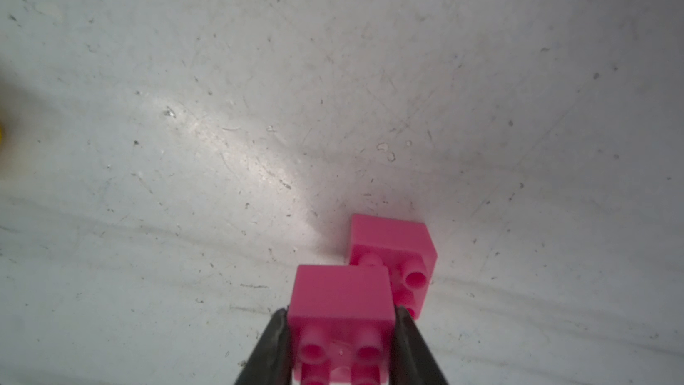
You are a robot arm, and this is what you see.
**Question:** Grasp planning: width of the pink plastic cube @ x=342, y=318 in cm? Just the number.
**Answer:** 3.0

